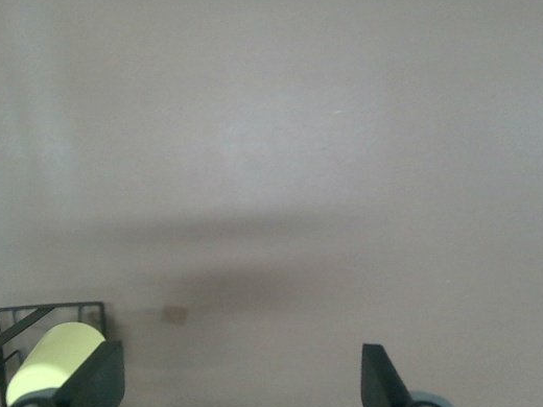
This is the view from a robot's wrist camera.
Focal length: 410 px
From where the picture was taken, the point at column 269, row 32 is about 49.0 centimetres away.
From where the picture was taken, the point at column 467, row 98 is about 50.7 centimetres away.
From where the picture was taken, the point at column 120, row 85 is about 48.5 centimetres away.
